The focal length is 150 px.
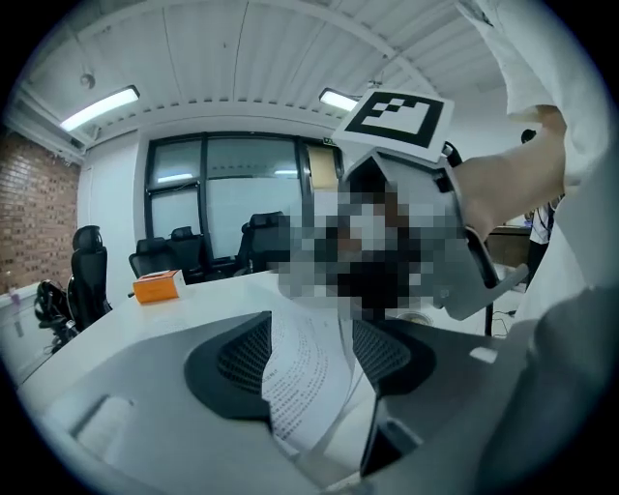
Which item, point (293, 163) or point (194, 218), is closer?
point (194, 218)

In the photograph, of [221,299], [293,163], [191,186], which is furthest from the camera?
[293,163]

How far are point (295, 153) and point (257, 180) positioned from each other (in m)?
0.863

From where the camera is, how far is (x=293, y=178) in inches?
93.12

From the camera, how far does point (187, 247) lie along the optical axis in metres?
1.525

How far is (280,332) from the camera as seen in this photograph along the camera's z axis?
20.2cm

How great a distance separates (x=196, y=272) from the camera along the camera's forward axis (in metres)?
1.267

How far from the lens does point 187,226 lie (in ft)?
5.129

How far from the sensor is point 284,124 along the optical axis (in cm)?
191.2

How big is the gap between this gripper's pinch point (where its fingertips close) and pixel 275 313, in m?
0.186

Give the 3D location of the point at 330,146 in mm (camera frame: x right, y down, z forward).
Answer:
(372, -1927, 2586)

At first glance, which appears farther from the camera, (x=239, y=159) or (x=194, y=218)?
(x=239, y=159)

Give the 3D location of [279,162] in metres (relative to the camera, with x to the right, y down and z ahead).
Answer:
(-0.547, -1.346, 2.239)

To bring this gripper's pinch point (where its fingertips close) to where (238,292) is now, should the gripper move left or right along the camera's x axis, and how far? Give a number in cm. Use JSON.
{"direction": "left", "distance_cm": 21.2}

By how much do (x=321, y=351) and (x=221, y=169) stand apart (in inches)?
99.24

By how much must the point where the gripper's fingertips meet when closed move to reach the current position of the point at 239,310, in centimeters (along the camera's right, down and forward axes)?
(-15.9, 9.0, 16.1)

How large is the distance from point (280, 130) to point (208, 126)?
1.146m

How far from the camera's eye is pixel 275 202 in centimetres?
225.9

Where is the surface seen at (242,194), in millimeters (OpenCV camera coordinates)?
(-1053, -730, 2032)

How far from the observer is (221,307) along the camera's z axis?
284 millimetres

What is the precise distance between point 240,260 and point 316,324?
1.854m

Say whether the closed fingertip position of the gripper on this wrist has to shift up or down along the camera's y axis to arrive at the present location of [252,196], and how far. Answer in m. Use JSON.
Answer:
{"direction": "up", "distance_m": 0.765}

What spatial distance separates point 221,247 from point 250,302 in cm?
201.7

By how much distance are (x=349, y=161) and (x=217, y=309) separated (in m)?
3.037

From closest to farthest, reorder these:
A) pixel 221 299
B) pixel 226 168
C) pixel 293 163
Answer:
pixel 221 299
pixel 226 168
pixel 293 163

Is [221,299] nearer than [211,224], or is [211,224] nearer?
[221,299]

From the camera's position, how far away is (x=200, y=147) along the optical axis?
1667mm
